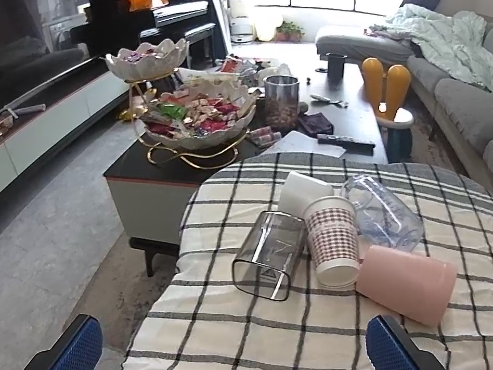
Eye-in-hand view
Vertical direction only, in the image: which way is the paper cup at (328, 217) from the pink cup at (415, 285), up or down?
up
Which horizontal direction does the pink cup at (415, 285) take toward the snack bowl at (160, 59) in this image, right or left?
left
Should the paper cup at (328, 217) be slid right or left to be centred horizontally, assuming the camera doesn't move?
left
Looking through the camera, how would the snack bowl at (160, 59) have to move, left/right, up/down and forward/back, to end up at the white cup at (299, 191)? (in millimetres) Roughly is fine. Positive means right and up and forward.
(238, -304, -187)
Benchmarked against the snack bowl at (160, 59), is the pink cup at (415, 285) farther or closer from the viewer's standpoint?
closer
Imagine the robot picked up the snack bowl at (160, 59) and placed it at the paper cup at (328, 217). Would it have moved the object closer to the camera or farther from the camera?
closer
